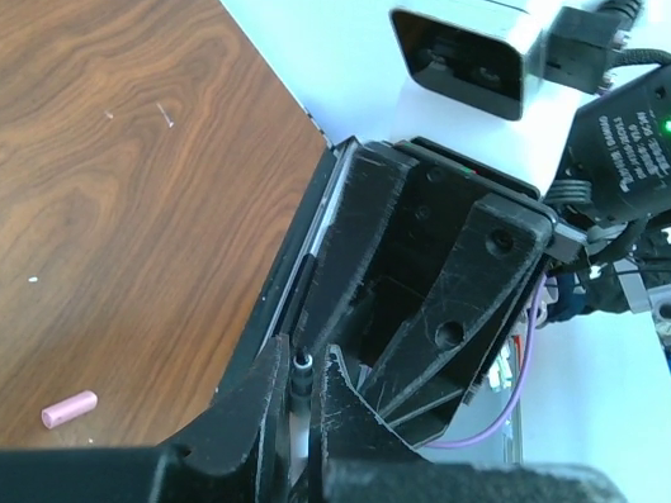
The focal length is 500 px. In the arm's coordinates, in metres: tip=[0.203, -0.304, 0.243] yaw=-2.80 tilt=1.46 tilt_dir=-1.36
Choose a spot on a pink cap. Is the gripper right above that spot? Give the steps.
Pink cap: at (83, 403)
Going straight down, the gripper lands at: (4, 454)
Error right in the image: about 0.033 m
Error up in the image: about 0.035 m
Image right, in the arm's axes = (cos(yaw), sin(yaw)) = (cos(-2.80), sin(-2.80)) = (-0.942, -0.335)
Image up, in the arm's axes = (-sin(yaw), cos(yaw)) = (0.335, -0.942)
Move = error right * image right + error up * image up = 0.033 * (-0.942, -0.335) + 0.035 * (0.335, -0.942) = (-0.019, -0.044) m
New position = tip + move = (0.203, -0.304) + (-0.019, -0.044) = (0.184, -0.348) m
Distance to move = sqrt((-0.019)^2 + (-0.044)^2) = 0.048 m
Lined up (within 0.02 m)? 0.048 >= 0.02, so no
